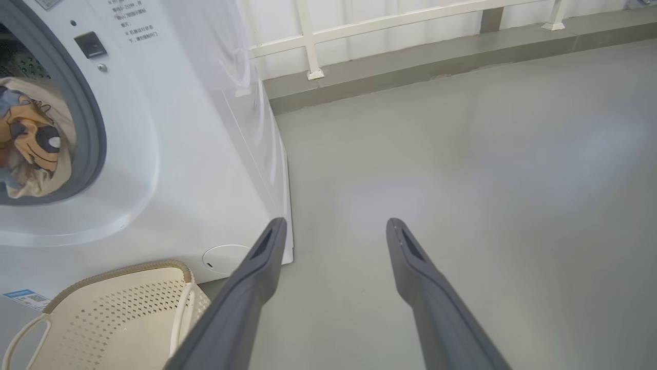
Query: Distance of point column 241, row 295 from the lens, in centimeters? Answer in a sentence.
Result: The camera is separated from point column 241, row 295 by 7 centimeters.
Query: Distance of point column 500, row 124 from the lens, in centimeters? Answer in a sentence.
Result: The camera is separated from point column 500, row 124 by 74 centimeters.
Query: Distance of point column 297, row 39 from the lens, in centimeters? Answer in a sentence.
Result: The camera is separated from point column 297, row 39 by 94 centimeters.
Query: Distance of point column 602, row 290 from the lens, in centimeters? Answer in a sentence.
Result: The camera is separated from point column 602, row 290 by 38 centimeters.
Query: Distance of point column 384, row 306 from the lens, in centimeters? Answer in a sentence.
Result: The camera is separated from point column 384, row 306 by 43 centimeters.
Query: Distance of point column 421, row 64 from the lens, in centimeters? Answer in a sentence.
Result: The camera is separated from point column 421, row 64 by 101 centimeters.
